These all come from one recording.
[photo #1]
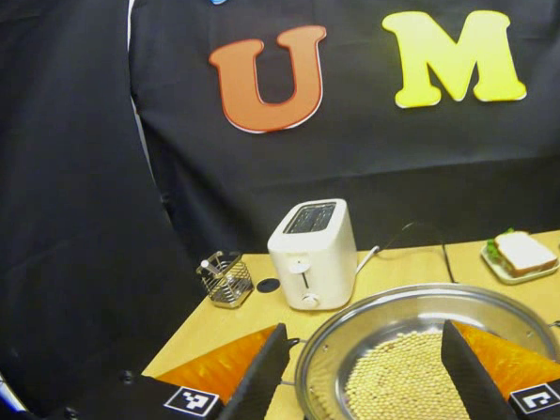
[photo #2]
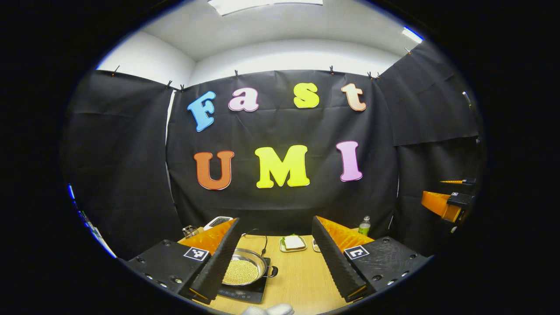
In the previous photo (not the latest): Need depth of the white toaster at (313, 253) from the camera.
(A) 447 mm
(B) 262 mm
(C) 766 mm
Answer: (A) 447 mm
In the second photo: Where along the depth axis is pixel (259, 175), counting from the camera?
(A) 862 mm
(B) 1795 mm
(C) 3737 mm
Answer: (A) 862 mm
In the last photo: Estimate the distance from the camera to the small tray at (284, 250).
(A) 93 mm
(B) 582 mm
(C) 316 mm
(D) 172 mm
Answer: (B) 582 mm
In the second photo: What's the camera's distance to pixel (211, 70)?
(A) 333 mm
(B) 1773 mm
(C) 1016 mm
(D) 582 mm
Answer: (C) 1016 mm
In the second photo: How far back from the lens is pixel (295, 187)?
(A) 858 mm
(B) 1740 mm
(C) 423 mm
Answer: (A) 858 mm
